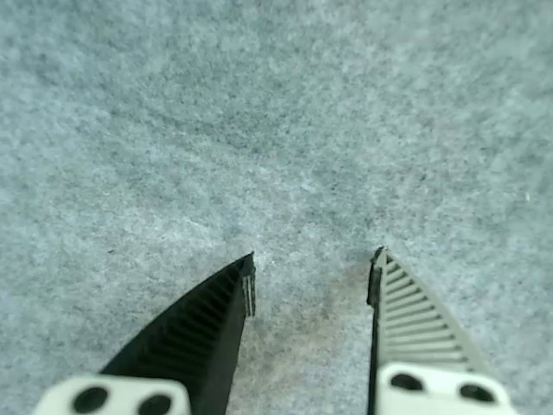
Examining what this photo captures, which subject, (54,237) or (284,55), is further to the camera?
(54,237)

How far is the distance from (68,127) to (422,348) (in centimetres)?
11.3

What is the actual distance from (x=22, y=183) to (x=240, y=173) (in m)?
0.070

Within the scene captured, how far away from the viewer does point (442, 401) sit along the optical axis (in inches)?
2.78

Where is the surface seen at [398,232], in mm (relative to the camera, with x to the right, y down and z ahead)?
(41, 8, 130)

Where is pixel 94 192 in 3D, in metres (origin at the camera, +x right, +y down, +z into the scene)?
(-0.058, -0.005, 0.126)

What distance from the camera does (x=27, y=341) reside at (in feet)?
0.497

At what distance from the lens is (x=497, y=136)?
0.380 ft

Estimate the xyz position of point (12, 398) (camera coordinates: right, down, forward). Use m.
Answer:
(-0.111, 0.080, 0.164)

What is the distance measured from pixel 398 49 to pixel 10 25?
0.106 metres

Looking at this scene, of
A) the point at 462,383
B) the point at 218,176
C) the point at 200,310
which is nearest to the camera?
the point at 462,383

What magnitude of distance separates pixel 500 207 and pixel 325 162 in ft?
0.192

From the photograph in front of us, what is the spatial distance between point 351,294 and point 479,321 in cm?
4.9

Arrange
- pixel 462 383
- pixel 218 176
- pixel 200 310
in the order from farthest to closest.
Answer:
pixel 218 176 > pixel 200 310 > pixel 462 383

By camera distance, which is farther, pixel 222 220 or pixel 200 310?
pixel 222 220

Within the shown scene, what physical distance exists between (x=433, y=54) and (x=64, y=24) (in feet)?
0.330

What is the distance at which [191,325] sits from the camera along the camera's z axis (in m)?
0.095

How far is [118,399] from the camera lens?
0.229 ft

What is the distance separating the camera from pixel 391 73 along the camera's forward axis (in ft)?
0.359

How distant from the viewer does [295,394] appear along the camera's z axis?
0.528 ft

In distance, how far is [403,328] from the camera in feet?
0.301

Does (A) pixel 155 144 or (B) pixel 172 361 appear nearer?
(B) pixel 172 361

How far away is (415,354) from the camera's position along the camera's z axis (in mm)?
84
